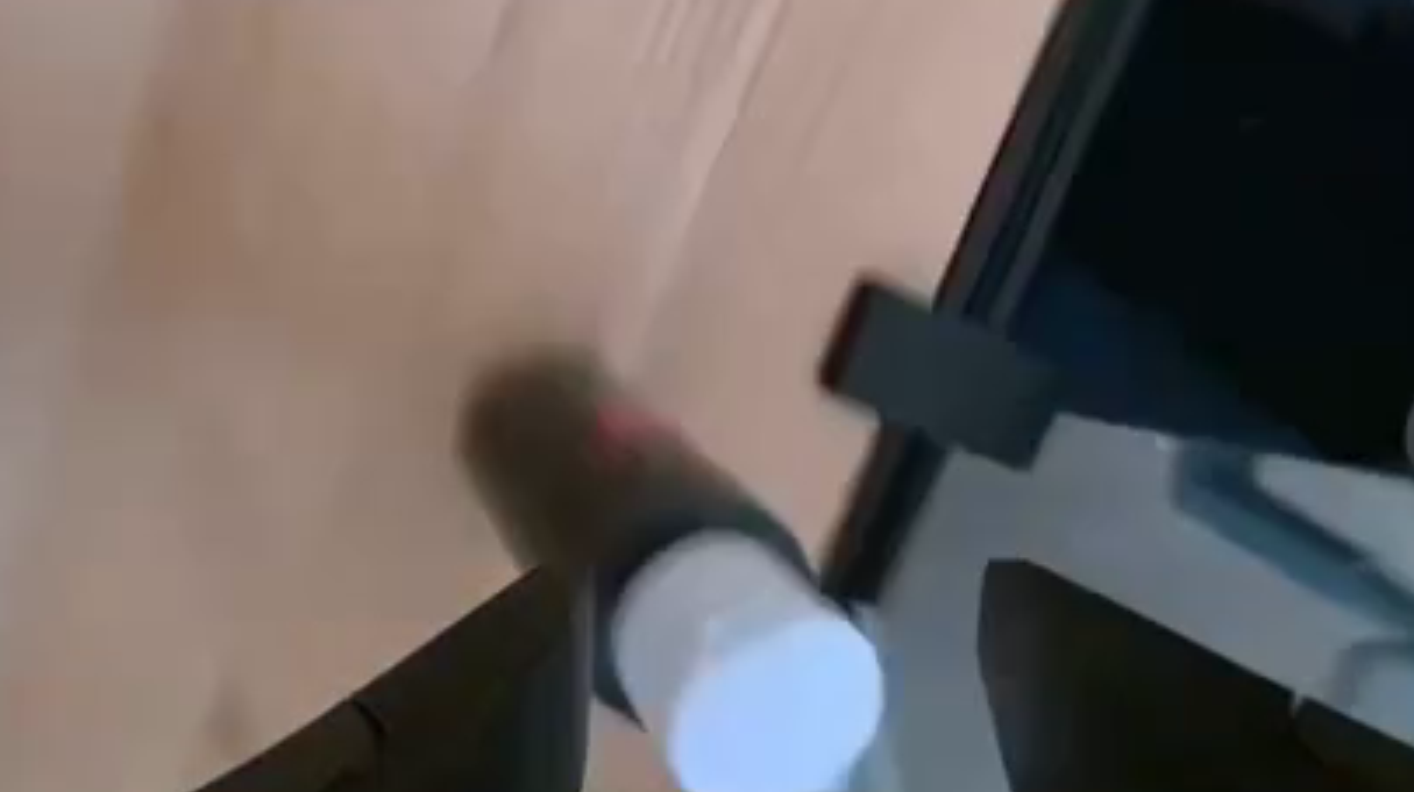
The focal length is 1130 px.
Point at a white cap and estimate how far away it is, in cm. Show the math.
Pixel: (745, 661)
Endpoints: (635, 575), (842, 782)
Size in the image = √((842 − 635)² + (782 − 575)²) = 293 px
Real size ≈ 3.5 cm
Depth = focal length × real size / size in the image = 1130 × 3.5 / 293 = 13.5 cm
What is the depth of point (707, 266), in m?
0.223
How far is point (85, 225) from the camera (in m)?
0.178
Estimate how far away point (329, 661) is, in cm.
21.9
